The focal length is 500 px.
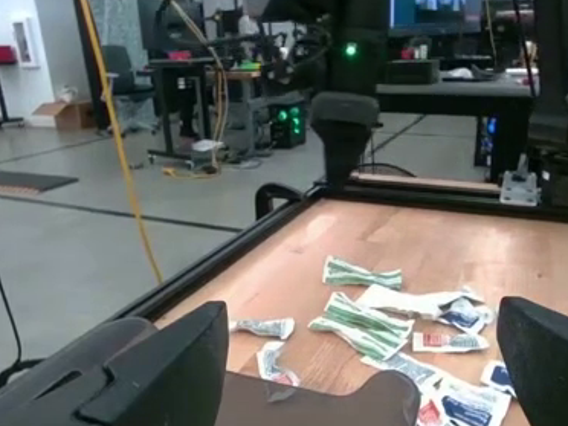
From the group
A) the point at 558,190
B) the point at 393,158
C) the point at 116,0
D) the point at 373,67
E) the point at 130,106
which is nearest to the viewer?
the point at 373,67

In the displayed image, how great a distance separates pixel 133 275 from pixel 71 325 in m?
0.456

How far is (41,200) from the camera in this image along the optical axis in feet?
12.115

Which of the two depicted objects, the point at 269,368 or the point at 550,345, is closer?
the point at 550,345

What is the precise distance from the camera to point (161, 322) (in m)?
0.460

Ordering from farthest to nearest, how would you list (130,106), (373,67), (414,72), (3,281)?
(130,106) → (3,281) → (414,72) → (373,67)

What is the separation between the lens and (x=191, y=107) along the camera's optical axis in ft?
15.395

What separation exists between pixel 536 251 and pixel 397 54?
0.752m

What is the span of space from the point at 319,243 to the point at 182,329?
0.542 metres

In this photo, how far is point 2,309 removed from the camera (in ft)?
7.270

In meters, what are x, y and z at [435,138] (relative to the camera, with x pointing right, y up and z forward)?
(1.344, 0.658, 4.315)

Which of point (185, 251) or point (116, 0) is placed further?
point (116, 0)

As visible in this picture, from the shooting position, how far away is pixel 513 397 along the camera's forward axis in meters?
0.334

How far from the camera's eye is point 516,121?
3.425 feet

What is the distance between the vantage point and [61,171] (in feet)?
13.969

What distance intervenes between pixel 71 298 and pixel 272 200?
1.801m

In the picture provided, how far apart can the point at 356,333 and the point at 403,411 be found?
0.332ft

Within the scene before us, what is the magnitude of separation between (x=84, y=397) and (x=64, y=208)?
12.192ft

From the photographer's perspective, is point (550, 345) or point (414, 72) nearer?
point (550, 345)

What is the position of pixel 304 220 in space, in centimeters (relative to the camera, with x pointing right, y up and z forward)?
(3.0, -1.1, 70.4)

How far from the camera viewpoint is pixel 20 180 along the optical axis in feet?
13.301

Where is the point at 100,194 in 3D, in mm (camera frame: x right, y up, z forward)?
(-1311, 128, 3625)

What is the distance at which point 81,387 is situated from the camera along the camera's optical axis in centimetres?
6.9
